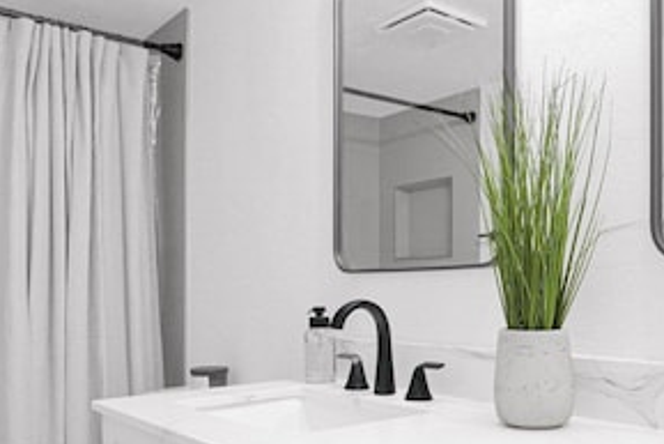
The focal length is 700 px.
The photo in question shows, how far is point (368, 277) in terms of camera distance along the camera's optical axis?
1.76m

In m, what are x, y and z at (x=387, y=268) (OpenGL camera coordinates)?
(0.14, -0.11, -1.68)

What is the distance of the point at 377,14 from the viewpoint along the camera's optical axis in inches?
70.2

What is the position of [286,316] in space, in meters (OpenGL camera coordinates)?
(-0.13, -0.28, -2.05)

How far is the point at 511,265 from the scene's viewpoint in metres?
1.16

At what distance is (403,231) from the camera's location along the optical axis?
5.42ft

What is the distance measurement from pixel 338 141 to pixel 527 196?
79 centimetres

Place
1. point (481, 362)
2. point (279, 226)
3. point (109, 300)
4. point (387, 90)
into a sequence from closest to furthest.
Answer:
point (481, 362) → point (387, 90) → point (279, 226) → point (109, 300)

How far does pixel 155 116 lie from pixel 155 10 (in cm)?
38

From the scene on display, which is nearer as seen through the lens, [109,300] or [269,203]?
[269,203]

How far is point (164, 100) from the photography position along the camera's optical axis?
2901 mm

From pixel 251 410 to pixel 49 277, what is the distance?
121cm

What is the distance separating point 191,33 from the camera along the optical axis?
2.70 metres

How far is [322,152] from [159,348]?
3.72ft

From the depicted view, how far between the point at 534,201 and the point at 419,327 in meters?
0.53

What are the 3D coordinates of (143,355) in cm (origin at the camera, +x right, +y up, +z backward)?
(-68, -49, -259)

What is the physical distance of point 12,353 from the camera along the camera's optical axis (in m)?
2.34

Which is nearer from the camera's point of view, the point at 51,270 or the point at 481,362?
the point at 481,362

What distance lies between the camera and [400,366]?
1583 mm

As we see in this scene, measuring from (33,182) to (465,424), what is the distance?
1853 mm

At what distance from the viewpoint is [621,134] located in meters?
1.21

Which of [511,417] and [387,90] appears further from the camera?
[387,90]

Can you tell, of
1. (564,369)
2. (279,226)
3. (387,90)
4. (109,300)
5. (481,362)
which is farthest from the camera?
(109,300)
